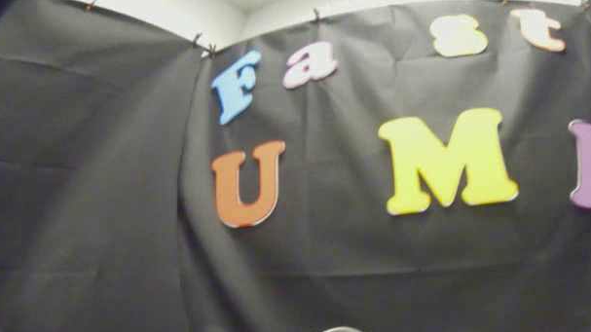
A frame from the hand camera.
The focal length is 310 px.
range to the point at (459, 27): 97.3 cm
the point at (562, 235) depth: 63.7 cm
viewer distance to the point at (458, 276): 76.1 cm
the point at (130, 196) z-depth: 101.9 cm
